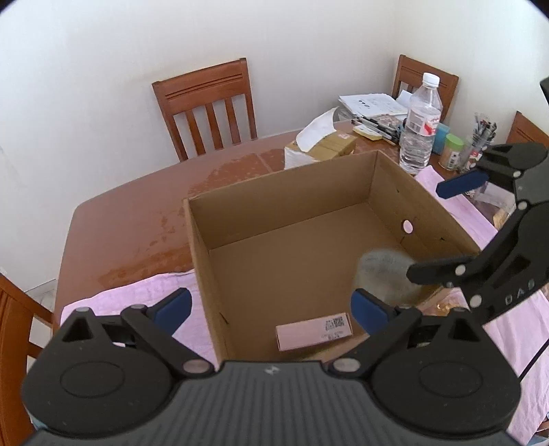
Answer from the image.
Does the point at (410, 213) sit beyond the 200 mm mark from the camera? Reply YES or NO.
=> YES
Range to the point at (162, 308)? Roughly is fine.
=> 106 mm
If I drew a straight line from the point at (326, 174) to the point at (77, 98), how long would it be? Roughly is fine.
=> 1014 mm
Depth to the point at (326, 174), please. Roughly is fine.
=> 351 mm
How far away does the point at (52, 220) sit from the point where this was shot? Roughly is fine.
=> 949 mm
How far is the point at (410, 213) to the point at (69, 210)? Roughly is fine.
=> 1367 mm
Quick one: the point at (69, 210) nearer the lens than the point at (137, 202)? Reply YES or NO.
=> NO
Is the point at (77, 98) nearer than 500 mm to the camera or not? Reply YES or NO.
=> NO
